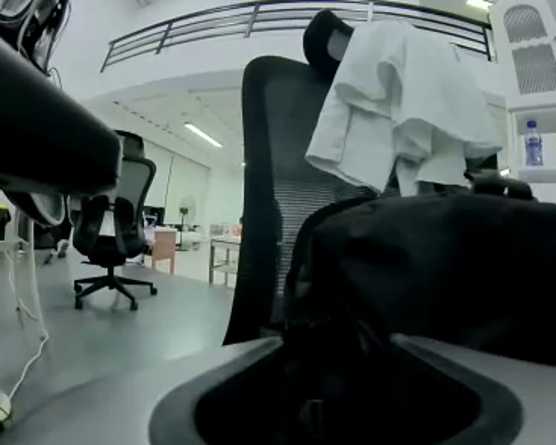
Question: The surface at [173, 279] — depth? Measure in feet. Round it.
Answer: roughly 8ft

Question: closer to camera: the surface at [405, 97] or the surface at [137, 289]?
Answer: the surface at [405, 97]

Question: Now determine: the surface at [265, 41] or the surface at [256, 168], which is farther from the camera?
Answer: the surface at [265, 41]

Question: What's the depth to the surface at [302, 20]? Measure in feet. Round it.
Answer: roughly 8ft

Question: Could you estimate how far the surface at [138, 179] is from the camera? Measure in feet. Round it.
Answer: roughly 5ft

